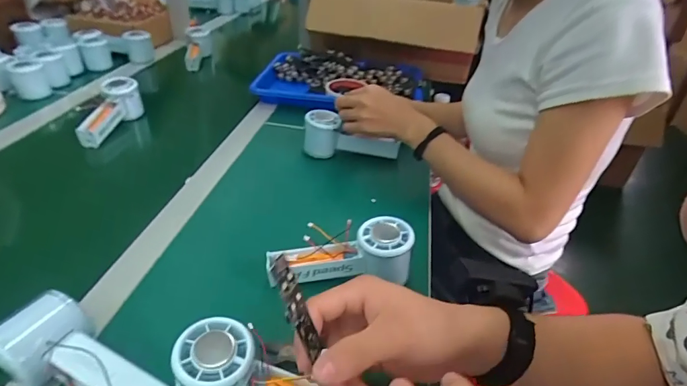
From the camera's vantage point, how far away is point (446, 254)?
0.655m

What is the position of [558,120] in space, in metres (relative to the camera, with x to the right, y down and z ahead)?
(0.239, -0.081, 0.452)

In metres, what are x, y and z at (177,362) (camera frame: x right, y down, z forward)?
(-0.118, 0.121, 0.289)

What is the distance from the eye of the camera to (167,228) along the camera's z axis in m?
0.637

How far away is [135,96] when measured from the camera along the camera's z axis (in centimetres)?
69.3

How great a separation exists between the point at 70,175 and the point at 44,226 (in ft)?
0.436

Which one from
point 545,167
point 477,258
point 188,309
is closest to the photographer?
point 545,167

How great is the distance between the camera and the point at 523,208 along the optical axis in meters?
0.493

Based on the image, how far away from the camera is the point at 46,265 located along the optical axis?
0.875 metres

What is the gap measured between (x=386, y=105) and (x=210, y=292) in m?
0.358

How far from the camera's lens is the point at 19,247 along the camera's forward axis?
0.839 m

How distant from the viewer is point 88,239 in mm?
886

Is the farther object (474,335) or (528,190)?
(528,190)

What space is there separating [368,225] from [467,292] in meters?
0.124

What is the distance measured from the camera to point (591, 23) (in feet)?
1.368

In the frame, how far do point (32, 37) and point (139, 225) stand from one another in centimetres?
47.8

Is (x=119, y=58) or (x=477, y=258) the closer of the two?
(x=477, y=258)

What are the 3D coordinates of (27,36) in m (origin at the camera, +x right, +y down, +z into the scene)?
(-0.704, -0.348, 0.906)

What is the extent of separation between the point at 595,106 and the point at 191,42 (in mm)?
903

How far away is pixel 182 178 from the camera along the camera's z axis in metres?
0.871

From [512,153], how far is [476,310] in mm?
319

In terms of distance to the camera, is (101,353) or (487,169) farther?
(487,169)

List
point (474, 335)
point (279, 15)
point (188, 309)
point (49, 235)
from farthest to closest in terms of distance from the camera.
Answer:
point (279, 15) > point (49, 235) > point (188, 309) > point (474, 335)
